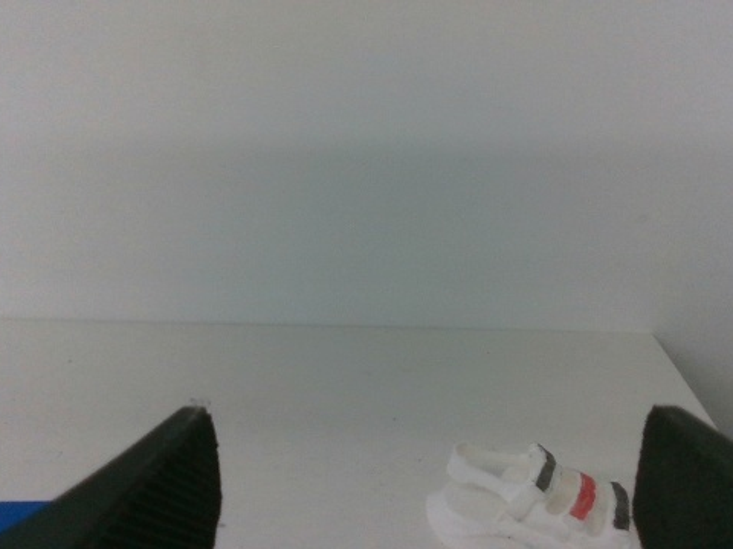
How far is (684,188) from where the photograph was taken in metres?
0.608

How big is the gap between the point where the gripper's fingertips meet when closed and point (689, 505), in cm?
4.2

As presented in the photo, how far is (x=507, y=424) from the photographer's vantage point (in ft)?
1.676

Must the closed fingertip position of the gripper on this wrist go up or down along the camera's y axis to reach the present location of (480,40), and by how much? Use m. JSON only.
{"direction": "up", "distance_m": 0.227}

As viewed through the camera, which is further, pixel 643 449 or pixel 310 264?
pixel 310 264

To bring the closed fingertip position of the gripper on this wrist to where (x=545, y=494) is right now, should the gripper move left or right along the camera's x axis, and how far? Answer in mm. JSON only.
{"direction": "right", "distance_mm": 85}

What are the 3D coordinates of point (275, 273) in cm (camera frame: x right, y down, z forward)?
(-8.7, -0.1, 66.0)

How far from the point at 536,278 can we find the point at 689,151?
17.1cm

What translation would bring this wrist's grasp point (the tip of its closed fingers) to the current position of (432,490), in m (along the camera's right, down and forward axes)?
(0.032, 0.105, 0.320)

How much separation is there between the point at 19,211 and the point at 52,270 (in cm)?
6.3

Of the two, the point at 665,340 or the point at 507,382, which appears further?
the point at 665,340

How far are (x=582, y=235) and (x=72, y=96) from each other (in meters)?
0.470

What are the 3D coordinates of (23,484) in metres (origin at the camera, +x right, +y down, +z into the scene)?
(-0.218, 0.134, 0.446)

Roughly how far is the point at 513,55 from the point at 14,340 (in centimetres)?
51.7

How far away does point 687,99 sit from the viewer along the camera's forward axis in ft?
1.905

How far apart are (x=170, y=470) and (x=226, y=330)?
0.586m

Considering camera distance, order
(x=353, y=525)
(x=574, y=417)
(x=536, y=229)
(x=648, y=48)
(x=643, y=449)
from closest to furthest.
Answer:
1. (x=643, y=449)
2. (x=353, y=525)
3. (x=574, y=417)
4. (x=648, y=48)
5. (x=536, y=229)

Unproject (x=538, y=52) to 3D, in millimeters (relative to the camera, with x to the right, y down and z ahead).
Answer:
(143, -185, 573)

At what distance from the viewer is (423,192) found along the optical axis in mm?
622

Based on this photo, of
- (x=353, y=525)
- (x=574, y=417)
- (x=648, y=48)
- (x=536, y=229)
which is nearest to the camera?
(x=353, y=525)

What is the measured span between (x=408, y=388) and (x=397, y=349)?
73 mm

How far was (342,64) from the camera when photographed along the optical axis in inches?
23.06

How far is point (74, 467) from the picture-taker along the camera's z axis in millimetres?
461

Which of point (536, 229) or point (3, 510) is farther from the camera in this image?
point (536, 229)

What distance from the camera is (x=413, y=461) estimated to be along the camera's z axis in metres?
0.467

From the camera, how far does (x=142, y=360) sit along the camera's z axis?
2.009 ft

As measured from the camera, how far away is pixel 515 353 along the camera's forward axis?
0.624 m
